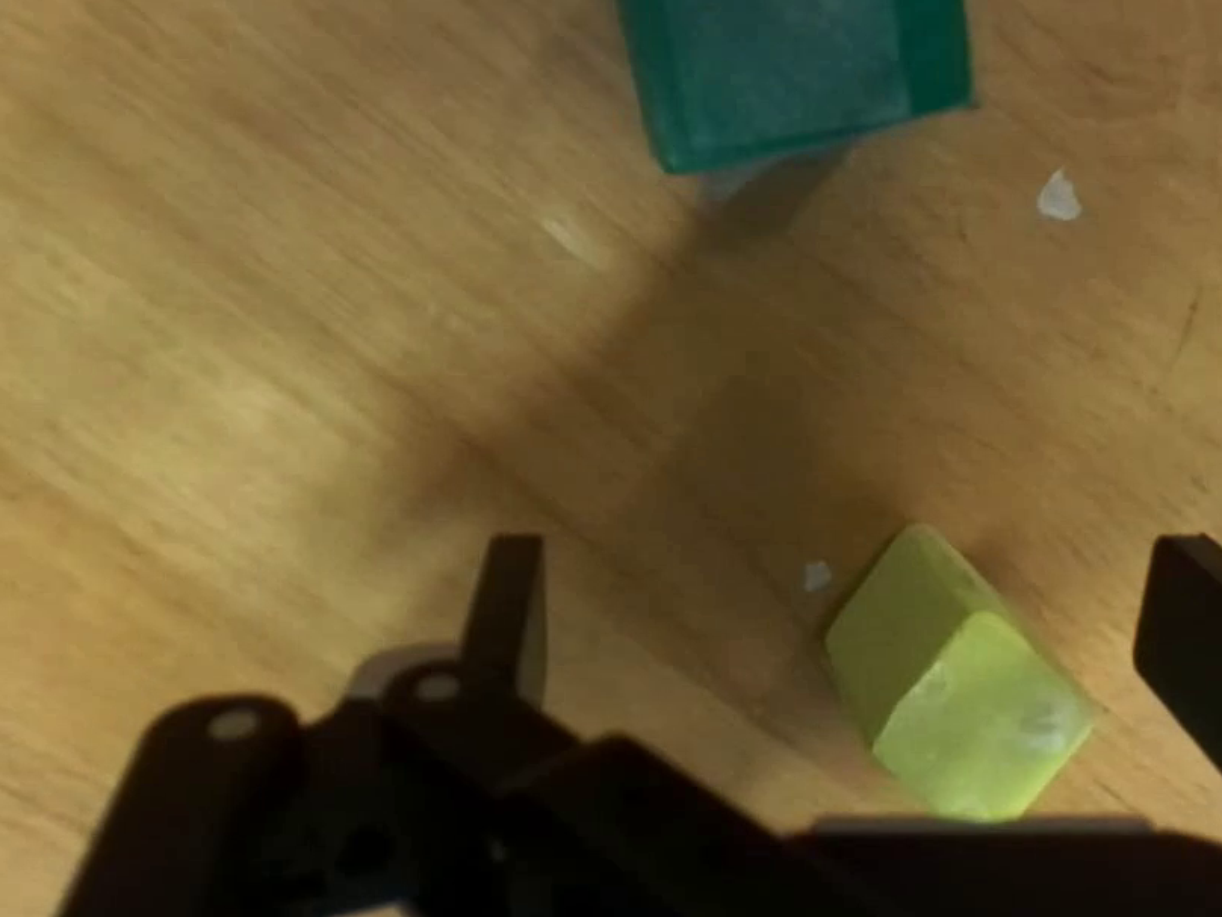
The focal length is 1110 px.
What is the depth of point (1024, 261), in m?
0.17
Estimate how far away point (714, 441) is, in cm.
17.9
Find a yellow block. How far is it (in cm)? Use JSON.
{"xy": [959, 681], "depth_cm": 15.7}
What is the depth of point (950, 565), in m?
0.17
